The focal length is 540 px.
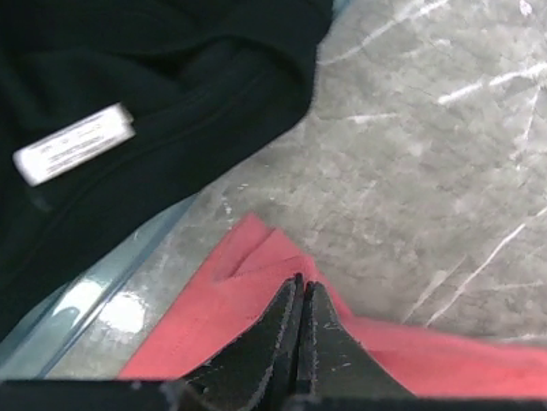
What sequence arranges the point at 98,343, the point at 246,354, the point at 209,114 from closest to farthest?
1. the point at 246,354
2. the point at 209,114
3. the point at 98,343

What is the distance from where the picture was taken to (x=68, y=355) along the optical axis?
246mm

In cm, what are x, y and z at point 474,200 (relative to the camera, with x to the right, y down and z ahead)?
(10.2, -0.3, 26.2)

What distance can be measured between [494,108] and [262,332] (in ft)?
0.683

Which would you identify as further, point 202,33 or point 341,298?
point 341,298

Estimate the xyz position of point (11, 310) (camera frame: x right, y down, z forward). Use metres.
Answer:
(-0.078, 0.032, 0.166)

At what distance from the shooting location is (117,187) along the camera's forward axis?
0.162 meters

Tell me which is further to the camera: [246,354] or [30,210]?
[30,210]

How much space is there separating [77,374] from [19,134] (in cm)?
13.6

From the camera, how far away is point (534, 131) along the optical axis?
0.866 ft

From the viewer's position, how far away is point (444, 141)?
0.259 meters

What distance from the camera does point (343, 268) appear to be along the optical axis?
0.842ft

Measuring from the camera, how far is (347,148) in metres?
0.254

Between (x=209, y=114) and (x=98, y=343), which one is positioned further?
(x=98, y=343)

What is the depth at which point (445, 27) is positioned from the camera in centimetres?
25.7

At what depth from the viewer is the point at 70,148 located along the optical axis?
0.154 m

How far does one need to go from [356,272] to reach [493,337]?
3.28 inches

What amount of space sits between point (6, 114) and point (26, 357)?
0.252ft

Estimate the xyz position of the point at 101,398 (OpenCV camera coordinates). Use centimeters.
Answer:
(-1.1, 1.2, 3.4)

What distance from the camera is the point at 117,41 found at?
16.3 cm

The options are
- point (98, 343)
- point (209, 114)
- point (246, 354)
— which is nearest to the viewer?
point (246, 354)

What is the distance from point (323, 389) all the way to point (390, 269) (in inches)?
7.51

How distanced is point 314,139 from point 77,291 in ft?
0.419
